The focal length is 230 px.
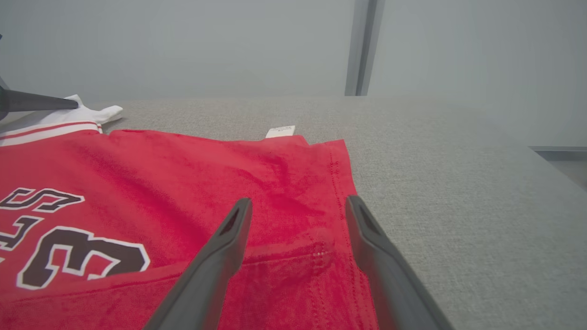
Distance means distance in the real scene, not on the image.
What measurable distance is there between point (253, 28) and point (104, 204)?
1.755 ft

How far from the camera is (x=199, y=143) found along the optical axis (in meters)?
0.22

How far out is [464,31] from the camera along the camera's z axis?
0.57m

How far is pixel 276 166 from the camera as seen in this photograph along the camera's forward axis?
19.0 cm

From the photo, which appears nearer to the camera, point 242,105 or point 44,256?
point 44,256

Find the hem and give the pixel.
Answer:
(344,177)

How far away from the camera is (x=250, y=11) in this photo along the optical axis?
549 mm

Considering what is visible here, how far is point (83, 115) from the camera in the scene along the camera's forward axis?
0.852 feet

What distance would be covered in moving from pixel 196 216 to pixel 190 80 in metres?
0.59

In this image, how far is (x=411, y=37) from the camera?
58.0 cm

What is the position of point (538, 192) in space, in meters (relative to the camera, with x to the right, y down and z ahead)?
(0.209, 0.023, 0.189)

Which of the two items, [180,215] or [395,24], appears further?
[395,24]

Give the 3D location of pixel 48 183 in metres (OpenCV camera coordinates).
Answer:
(-0.197, 0.015, 0.182)

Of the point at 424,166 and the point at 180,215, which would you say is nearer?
the point at 180,215

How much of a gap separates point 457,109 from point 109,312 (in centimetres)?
42.7

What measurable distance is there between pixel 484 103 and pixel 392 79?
0.972 ft

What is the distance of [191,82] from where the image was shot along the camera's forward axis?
0.65 meters

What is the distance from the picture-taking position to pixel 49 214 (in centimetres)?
15.7

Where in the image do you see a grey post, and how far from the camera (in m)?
(364, 41), 0.586 m
